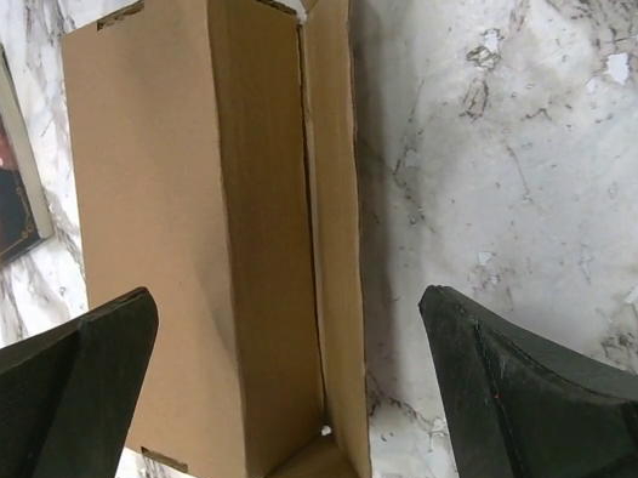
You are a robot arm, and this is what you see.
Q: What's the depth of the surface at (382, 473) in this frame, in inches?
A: 7.8 in
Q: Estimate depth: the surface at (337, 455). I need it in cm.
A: 18.6 cm
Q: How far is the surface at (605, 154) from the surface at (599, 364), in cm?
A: 8.2 cm
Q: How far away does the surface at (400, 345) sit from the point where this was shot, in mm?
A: 187 mm
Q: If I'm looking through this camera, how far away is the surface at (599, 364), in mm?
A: 86 mm
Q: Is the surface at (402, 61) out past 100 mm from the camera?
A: yes
